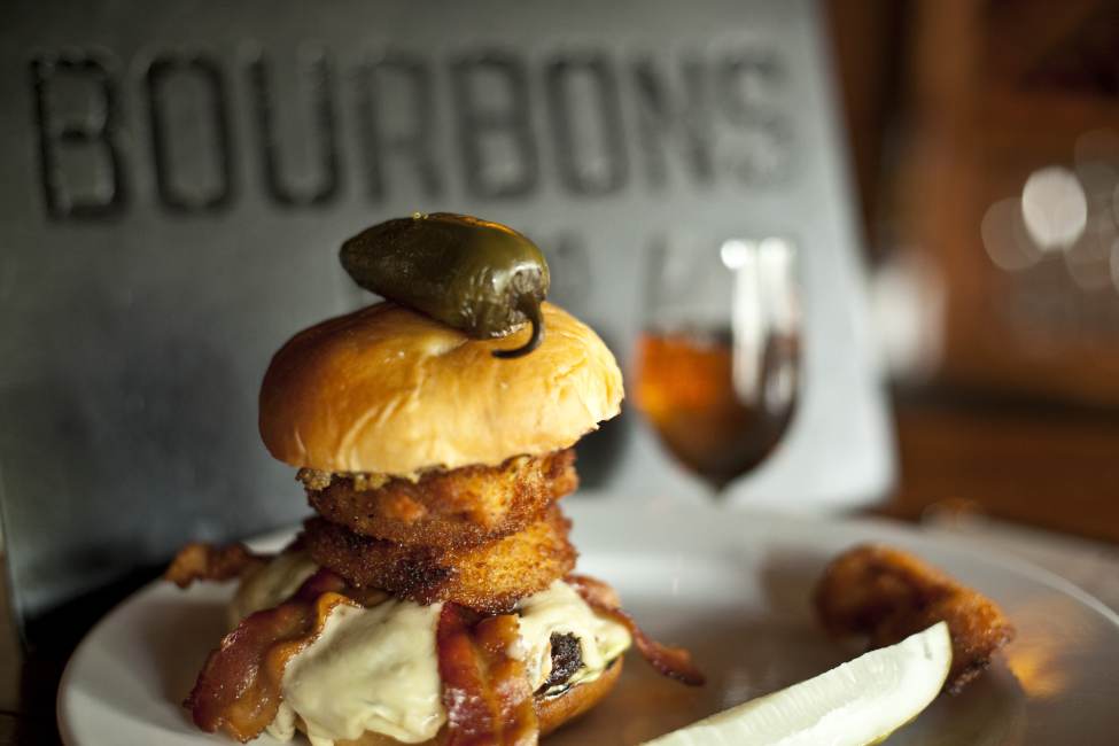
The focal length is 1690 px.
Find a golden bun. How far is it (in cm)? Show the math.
Position in the image: (432, 393)
Endpoints: (263, 403), (621, 382)
Size in the image = √((621 - 263)² + (403 - 382)²) = 359 px
True size ≈ 10.0 cm
Depth = focal length · true size / size in the image = 1690 · 10.0 / 359 = 47.1 cm
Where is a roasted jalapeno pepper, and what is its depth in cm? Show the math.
Position in the image: (455, 272)
Endpoints: (342, 245), (542, 300)
Size in the image = √((542 - 342)² + (300 - 245)²) = 207 px
True size ≈ 5.8 cm
Depth = focal length · true size / size in the image = 1690 · 5.8 / 207 = 47.4 cm
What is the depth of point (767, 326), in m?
0.70
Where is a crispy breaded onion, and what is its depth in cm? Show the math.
Position in the image: (448, 565)
Endpoints: (312, 558), (574, 565)
Size in the image = √((574 - 312)² + (565 - 558)²) = 262 px
True size ≈ 7.8 cm
Depth = focal length · true size / size in the image = 1690 · 7.8 / 262 = 50.3 cm
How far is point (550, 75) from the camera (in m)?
0.75
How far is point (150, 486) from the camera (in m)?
0.62
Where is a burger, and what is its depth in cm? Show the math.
Position in the image: (420, 545)
Endpoints: (351, 743), (544, 307)
Size in the image = √((544 - 351)² + (743 - 307)²) = 477 px
True size ≈ 13.6 cm
Depth = focal length · true size / size in the image = 1690 · 13.6 / 477 = 48.2 cm
